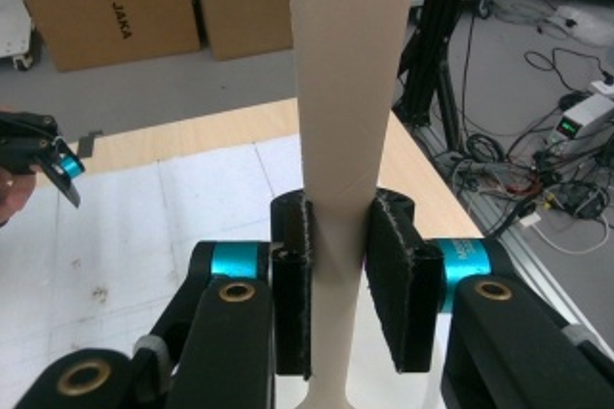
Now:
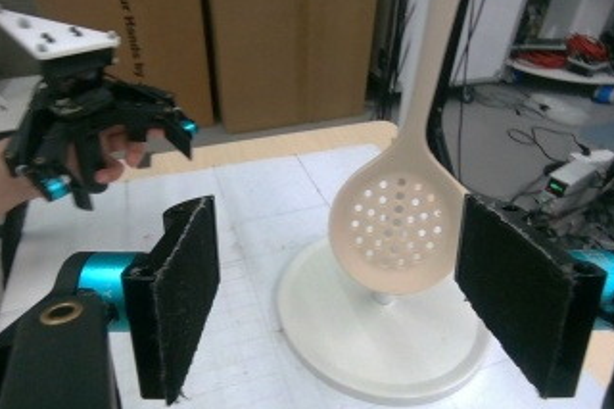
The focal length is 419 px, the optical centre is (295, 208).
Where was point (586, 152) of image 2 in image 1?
[609, 81]
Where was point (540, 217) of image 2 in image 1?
[546, 160]
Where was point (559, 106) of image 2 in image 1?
[588, 21]
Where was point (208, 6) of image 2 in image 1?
out of view
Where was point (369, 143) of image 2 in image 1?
hidden
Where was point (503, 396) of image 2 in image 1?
out of view
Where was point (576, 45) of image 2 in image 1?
out of view
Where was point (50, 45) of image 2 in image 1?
out of view
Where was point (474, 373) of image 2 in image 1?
out of view
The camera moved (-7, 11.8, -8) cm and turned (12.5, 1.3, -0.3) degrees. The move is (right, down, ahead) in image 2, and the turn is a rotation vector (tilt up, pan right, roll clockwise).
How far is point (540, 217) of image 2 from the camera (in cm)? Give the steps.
Same point in image 1: (546, 160)
Lens distortion: small
Corrected for the turn = (546, 160) rotated by (-12.5, -1.3, 0.3) degrees = (533, 253)
Parallax in y = 253 - 217 = 36 px
Pixels from centre = 253 - 208 = 45 px
Depth = (focal length × move down - pixels from centre × move ahead) / parallax = (419 × 11.8 - 45 × (-8)) / 36 = (4944.2 - (-360)) / 36 = 5304.2 / 36 = 147.3 cm
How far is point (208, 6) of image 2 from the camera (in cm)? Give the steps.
Same point in image 1: out of view, so can't triangulate
Estimated depth ≈ 183.7 cm
